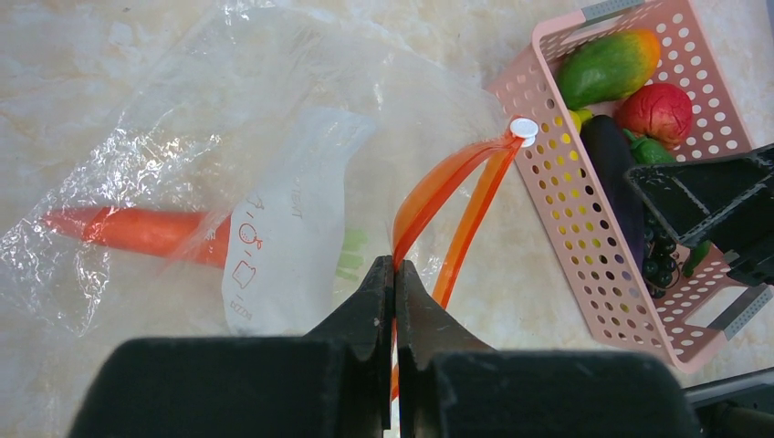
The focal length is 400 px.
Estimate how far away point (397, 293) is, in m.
0.110
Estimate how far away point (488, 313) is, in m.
0.343
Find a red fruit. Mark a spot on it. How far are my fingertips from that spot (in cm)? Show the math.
Where the fingertips would meet: pixel (393, 270), depth ≈ 14.9 cm
Red fruit: pixel (653, 113), depth ≈ 37.1 cm
Ahead = object depth − fingertip depth = 37.1 − 14.9 = 22.2 cm
Right of the fingertips ≈ 24.8 cm
Down from the fingertips ≈ -12.0 cm
Distance = √(ahead² + right² + down²) = √(22.2² + 24.8² + (-12.0)²) = 35.4 cm
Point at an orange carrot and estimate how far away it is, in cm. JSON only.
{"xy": [138, 230], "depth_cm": 25.1}
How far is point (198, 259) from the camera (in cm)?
26.7
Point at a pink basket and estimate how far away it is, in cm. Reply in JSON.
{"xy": [632, 323], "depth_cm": 32.3}
